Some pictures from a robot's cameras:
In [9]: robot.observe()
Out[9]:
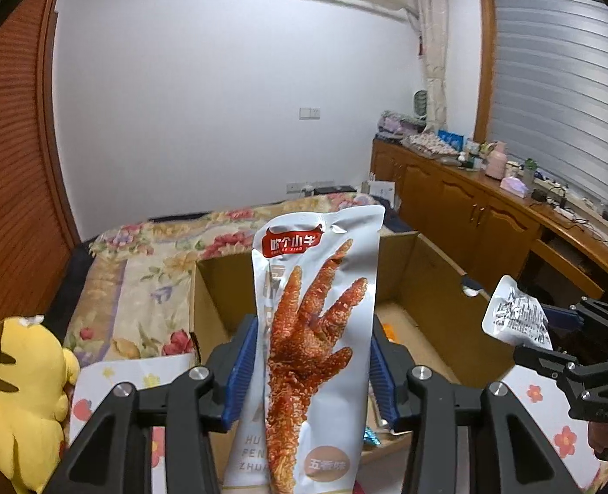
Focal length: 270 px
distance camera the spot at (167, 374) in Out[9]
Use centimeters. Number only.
27.9

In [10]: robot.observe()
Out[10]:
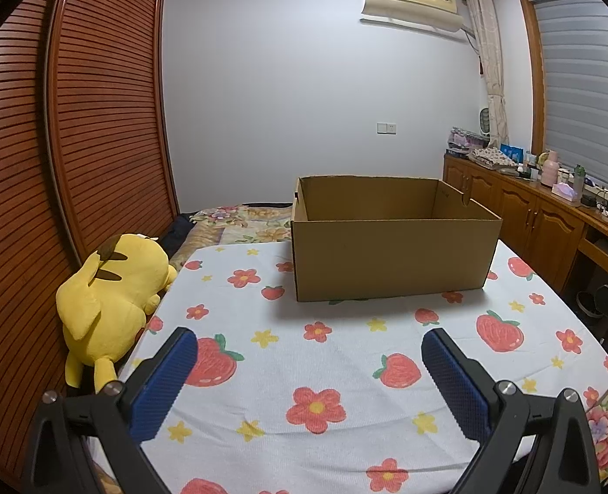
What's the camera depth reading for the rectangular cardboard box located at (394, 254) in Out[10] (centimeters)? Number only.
33.2

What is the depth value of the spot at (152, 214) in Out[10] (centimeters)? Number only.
101.9

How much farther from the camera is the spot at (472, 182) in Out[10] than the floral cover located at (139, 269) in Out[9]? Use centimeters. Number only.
91.0

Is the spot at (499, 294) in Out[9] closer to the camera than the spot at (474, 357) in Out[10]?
yes

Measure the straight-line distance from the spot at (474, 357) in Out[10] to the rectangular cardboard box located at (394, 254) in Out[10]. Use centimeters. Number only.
17.0

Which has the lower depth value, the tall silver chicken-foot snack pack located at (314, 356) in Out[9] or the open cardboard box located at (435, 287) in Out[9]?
tall silver chicken-foot snack pack

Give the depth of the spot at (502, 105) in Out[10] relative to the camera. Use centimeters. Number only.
150.4

